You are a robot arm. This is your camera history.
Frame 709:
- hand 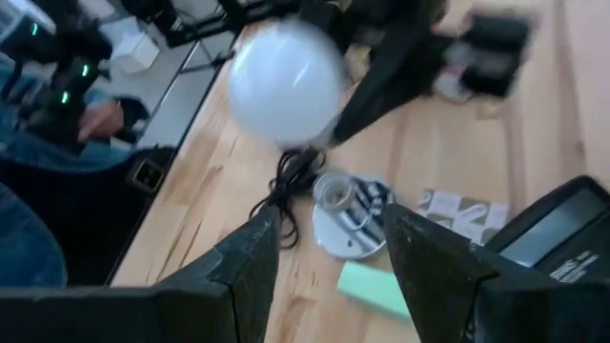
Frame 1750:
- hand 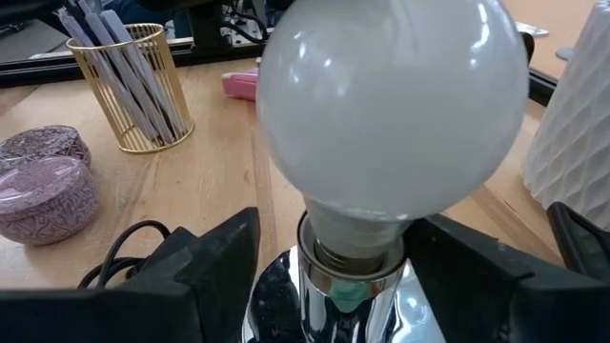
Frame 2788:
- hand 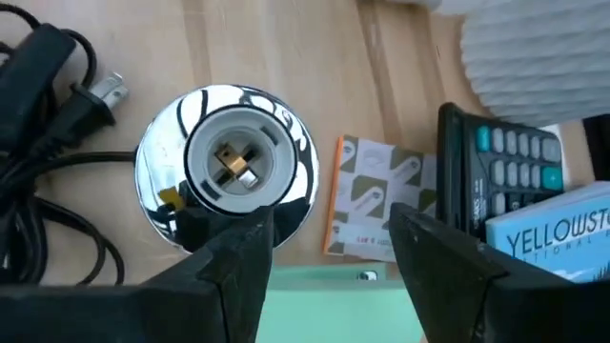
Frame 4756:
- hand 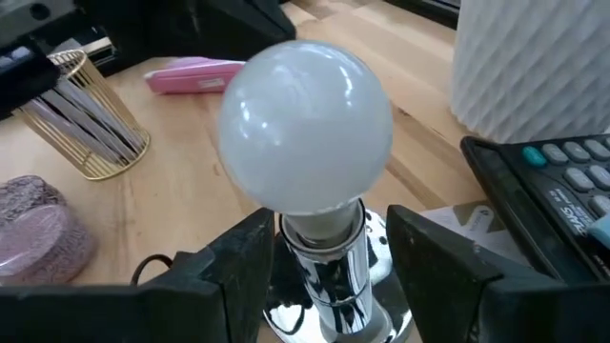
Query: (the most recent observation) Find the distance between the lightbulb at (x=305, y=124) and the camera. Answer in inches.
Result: About 3 inches from the camera.
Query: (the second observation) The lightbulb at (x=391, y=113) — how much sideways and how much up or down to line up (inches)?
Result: Slide 0 inches to the right and 2 inches up.
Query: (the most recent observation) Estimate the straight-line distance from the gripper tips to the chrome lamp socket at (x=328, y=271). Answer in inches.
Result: It measures 1 inch.
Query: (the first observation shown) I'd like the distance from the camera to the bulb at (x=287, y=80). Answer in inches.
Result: 6 inches, roughly.
